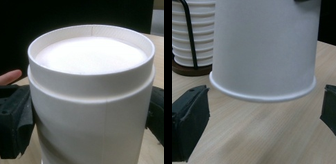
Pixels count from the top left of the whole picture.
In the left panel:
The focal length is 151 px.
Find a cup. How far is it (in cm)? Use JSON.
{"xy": [91, 104], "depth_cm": 5.6}
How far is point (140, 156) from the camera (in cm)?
20.9
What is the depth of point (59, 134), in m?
0.067
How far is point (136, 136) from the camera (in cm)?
7.4
